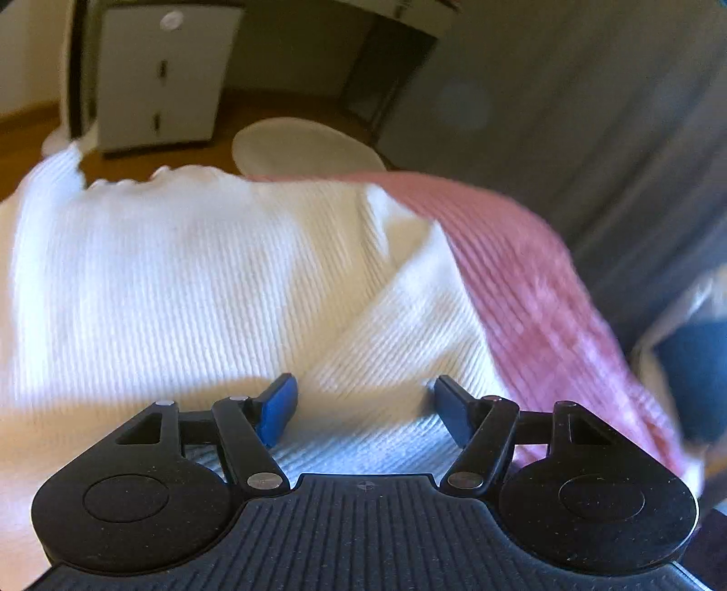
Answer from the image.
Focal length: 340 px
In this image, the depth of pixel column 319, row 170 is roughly 1142 millimeters.
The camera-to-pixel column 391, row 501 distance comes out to 56 millimeters.
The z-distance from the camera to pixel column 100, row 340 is 113 millimeters.
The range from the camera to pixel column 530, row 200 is 940 millimeters.
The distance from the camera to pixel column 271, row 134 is 1161 millimeters.
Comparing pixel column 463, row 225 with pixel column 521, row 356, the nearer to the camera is pixel column 521, row 356.
